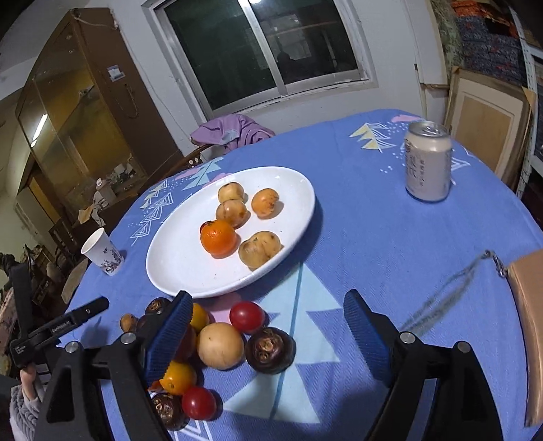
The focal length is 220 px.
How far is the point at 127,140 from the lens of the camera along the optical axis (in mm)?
995

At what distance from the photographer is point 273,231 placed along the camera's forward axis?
0.926ft

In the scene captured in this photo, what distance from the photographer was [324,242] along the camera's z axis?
0.812ft

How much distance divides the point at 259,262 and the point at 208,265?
0.305 feet

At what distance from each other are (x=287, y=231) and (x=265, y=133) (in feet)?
2.737

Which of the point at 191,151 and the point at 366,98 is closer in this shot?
the point at 366,98

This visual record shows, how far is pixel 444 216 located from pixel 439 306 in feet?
0.397

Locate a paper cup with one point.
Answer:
(102, 251)

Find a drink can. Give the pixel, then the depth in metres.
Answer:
(427,161), 0.198 metres

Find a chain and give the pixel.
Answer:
(488, 254)

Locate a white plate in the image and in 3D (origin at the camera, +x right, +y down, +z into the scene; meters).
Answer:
(181, 261), at (-0.130, 0.059, 0.299)

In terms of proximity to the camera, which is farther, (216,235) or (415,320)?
(216,235)

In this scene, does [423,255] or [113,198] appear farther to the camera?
[113,198]

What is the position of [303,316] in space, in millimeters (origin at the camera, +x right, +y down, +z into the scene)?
(29, 87, 188)

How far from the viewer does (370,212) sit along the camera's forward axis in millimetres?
258

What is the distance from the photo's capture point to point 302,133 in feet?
1.712

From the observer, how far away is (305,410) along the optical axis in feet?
0.391

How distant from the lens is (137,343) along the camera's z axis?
62mm

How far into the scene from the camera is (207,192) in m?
0.396

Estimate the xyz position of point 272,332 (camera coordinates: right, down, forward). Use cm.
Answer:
(0.1, 9.2, 16.7)

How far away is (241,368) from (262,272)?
9.4 centimetres
